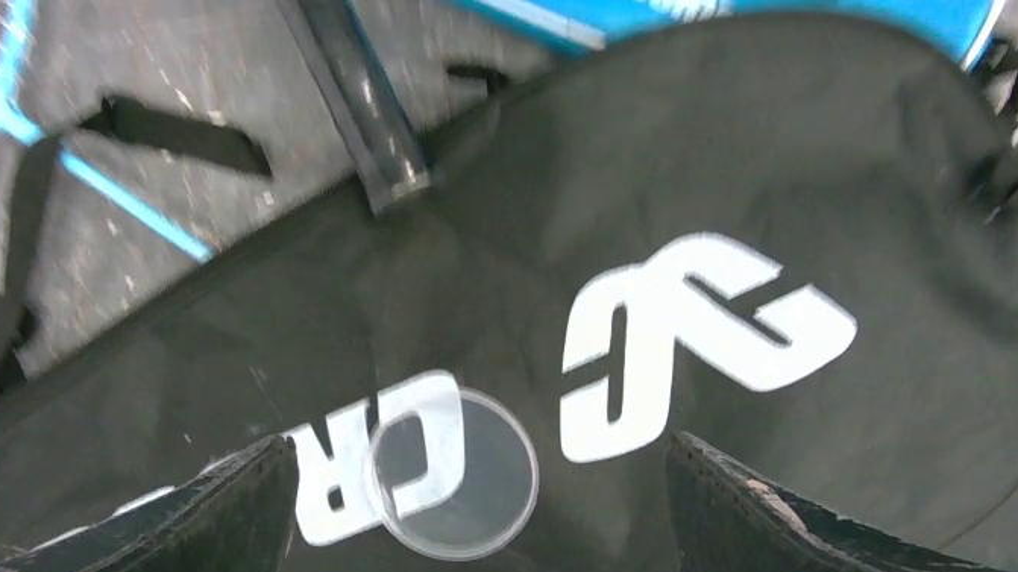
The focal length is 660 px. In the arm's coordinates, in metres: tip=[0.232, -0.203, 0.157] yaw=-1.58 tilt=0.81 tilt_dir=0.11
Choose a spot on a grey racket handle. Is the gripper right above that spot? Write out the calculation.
Grey racket handle: at (361, 102)
Spot straight below the gripper: (515, 391)
Error right in the image ~ -0.053 m
Error up in the image ~ 0.108 m
Image right, in the arm's axes = (cos(yaw), sin(yaw)) = (cos(-1.58), sin(-1.58)) = (-0.009, -1.000)
Image up, in the arm's axes = (-sin(yaw), cos(yaw)) = (1.000, -0.009)
Move = error right * image right + error up * image up = -0.053 * (-0.009, -1.000) + 0.108 * (1.000, -0.009) = (0.108, 0.052) m
Goal = tip + move = (0.232, -0.203) + (0.108, 0.052) = (0.340, -0.151) m
Distance to move = sqrt(0.108**2 + 0.052**2) = 0.120 m
Lined up (within 0.02 m)? 0.120 >= 0.02, so no
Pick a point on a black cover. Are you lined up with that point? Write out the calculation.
Black cover: at (768, 152)
Spot straight below the gripper: (515, 391)
Error right in the image ~ 0.095 m
Error up in the image ~ 0.090 m
Image right, in the arm's axes = (cos(yaw), sin(yaw)) = (cos(-1.58), sin(-1.58)) = (-0.009, -1.000)
Image up, in the arm's axes = (-sin(yaw), cos(yaw)) = (1.000, -0.009)
Move = error right * image right + error up * image up = 0.095 * (-0.009, -1.000) + 0.090 * (1.000, -0.009) = (0.089, -0.096) m
Goal = tip + move = (0.232, -0.203) + (0.089, -0.096) = (0.321, -0.299) m
Distance to move = sqrt(0.089**2 + (-0.096)**2) = 0.131 m
Lined up (within 0.02 m)? 0.131 >= 0.02, so no
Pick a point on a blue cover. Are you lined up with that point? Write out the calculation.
Blue cover: at (947, 29)
Spot straight below the gripper: (515, 391)
Error right in the image ~ 0.165 m
Error up in the image ~ 0.138 m
Image right, in the arm's axes = (cos(yaw), sin(yaw)) = (cos(-1.58), sin(-1.58)) = (-0.009, -1.000)
Image up, in the arm's axes = (-sin(yaw), cos(yaw)) = (1.000, -0.009)
Move = error right * image right + error up * image up = 0.165 * (-0.009, -1.000) + 0.138 * (1.000, -0.009) = (0.137, -0.166) m
Goal = tip + move = (0.232, -0.203) + (0.137, -0.166) = (0.369, -0.369) m
Distance to move = sqrt(0.137**2 + (-0.166)**2) = 0.215 m
Lined up (within 0.02 m)? 0.215 >= 0.02, so no
